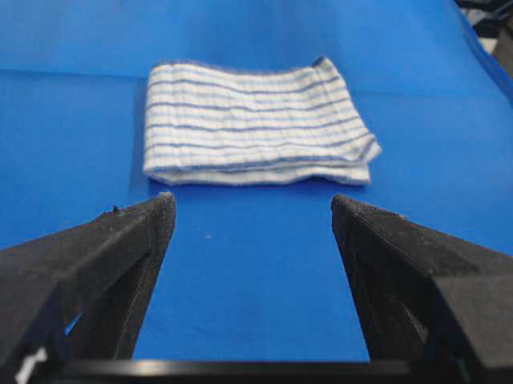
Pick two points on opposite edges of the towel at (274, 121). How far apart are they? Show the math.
Actual span: about 18.2 cm
Endpoints: (145, 121), (362, 121)
Span in the image = 362 - 145 = 217 px
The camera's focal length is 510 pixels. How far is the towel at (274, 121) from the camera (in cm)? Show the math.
Distance from the camera = focal length * actual span / span in the image = 510 * 18.2 / 217 = 42.8 cm
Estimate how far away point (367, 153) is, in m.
0.400
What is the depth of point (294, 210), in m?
0.378
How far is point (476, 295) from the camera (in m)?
0.089
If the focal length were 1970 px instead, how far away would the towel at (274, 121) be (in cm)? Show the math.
Distance from the camera = focal length * actual span / span in the image = 1970 * 18.2 / 217 = 165.2 cm
